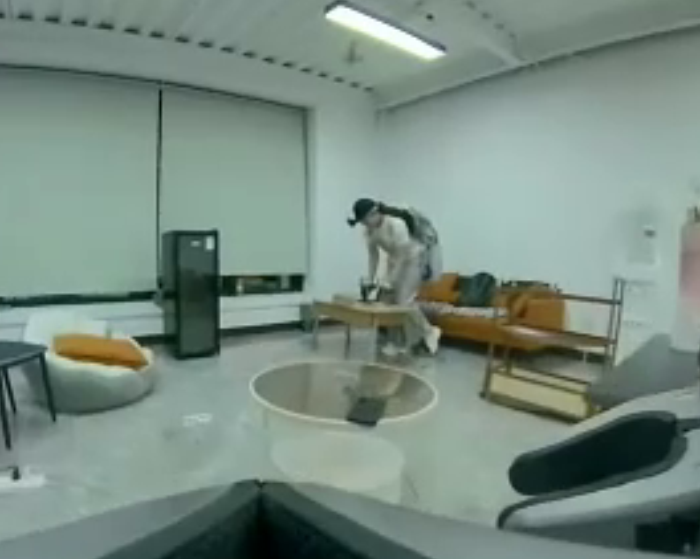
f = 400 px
How far back from the lens is point [232, 83]?
3.86 m
What is the depth value of point [552, 239]?
3.78 m
Next, the distance between point [247, 245] and point [327, 181].
1.25 m
Do you think point [110, 316] or point [414, 197] is closer to the camera?
point [110, 316]
What's the distance between point [552, 239] and point [470, 459]?
2.71 m
ok so point [470, 459] and point [247, 245], which one is further away from the camera in this shot
point [247, 245]
